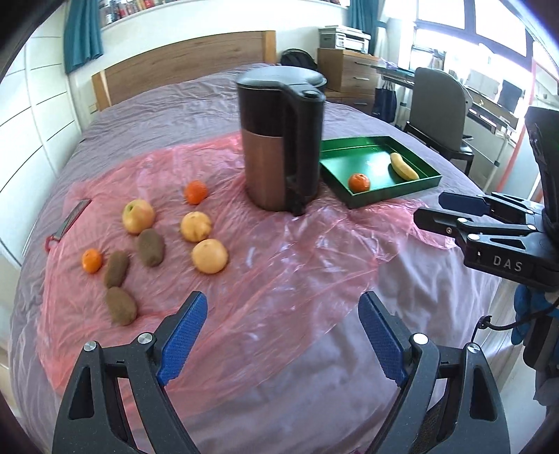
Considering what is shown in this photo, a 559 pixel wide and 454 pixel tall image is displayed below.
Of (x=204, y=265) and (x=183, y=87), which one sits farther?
(x=183, y=87)

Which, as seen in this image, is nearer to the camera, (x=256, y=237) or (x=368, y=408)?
(x=368, y=408)

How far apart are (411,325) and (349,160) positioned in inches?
15.56

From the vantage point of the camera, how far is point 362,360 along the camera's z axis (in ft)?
0.686

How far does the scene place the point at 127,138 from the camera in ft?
2.250

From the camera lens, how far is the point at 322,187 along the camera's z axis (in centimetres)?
42.4

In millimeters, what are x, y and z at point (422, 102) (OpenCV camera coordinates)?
(861, -809, 893)

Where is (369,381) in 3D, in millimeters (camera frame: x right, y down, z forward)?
(103, 168, 190)

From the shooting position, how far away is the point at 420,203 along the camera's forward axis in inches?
13.94

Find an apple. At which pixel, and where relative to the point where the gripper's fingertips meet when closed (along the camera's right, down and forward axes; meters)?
[138,216], offset (-0.258, -0.071, 0.199)

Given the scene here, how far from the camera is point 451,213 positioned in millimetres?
123

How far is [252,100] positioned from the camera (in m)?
0.237

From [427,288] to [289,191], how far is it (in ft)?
0.891

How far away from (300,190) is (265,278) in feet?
0.416

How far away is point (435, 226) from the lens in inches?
5.26

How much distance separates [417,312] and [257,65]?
1.782 metres

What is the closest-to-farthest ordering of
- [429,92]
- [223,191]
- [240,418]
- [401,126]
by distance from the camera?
[240,418], [223,191], [429,92], [401,126]

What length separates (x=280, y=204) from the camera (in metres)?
0.383
